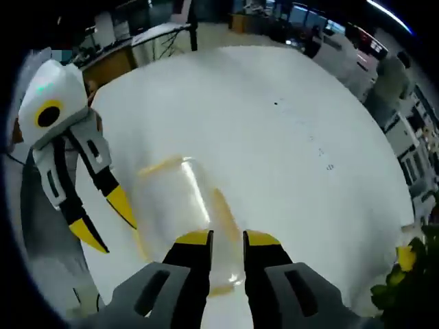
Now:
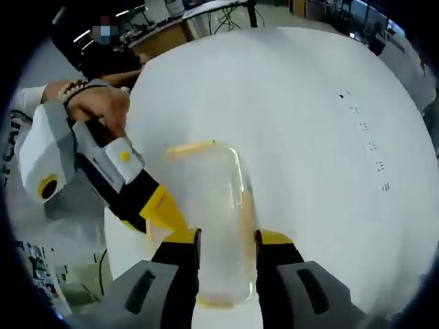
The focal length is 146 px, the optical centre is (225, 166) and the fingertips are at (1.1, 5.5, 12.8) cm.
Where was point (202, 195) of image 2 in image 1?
[178, 207]
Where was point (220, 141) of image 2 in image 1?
[182, 155]
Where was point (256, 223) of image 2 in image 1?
[232, 223]
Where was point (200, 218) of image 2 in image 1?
[182, 229]
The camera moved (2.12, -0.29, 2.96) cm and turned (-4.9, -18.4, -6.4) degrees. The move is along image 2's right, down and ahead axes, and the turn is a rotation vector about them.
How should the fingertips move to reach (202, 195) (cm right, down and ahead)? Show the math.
Same point in image 1: (178, 207)
Lens distortion: too large to triangulate
Depth ≈ 21.4 cm
Right of the camera = (x - centre x) × depth / focal length = (202 - 225) × 21.4 / 146 = -3.4 cm
Down from the camera = (y - centre y) × depth / focal length = (195 - 166) × 21.4 / 146 = 4.3 cm
From the fingertips = (right, down, depth) - fingertips = (-3.4, 4.3, 21.4) - (1.1, 5.5, 12.8) = (-4.5, -1.2, 8.6) cm
Between the fingers? no
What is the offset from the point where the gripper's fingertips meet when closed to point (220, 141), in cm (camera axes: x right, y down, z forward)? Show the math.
Same point in image 1: (182, 155)
Lens distortion: too large to triangulate
Depth ≈ 23.6 cm
Right of the camera ≈ -0.7 cm
Down from the camera ≈ -4.2 cm
From the fingertips = (right, down, depth) - fingertips = (-0.7, -4.2, 23.6) - (1.1, 5.5, 12.8) = (-1.8, -9.7, 10.8) cm
Between the fingers? no
